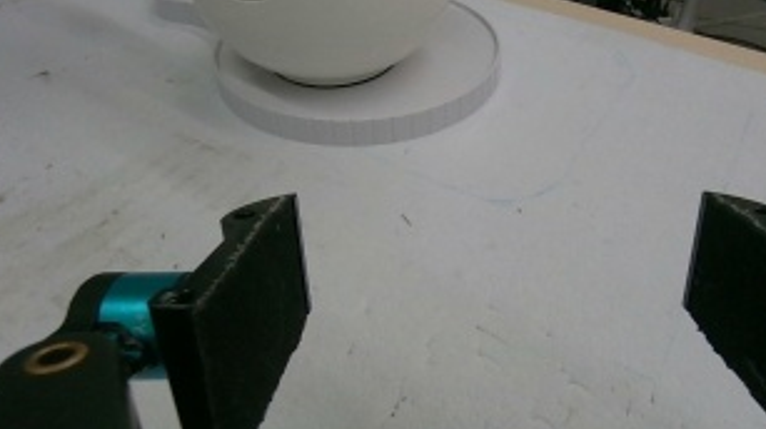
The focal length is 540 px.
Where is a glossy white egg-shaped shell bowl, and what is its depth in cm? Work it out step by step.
Pixel: (323, 18)
Opposite edges: (205, 21), (432, 21)
Apparent size = 432 - 205 = 227 px
Actual size ≈ 10.8 cm
Depth = focal length × actual size / apparent size = 540 × 10.8 / 227 = 25.7 cm
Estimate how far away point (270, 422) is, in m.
0.176
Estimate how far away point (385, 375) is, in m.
0.189
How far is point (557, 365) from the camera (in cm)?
19.3
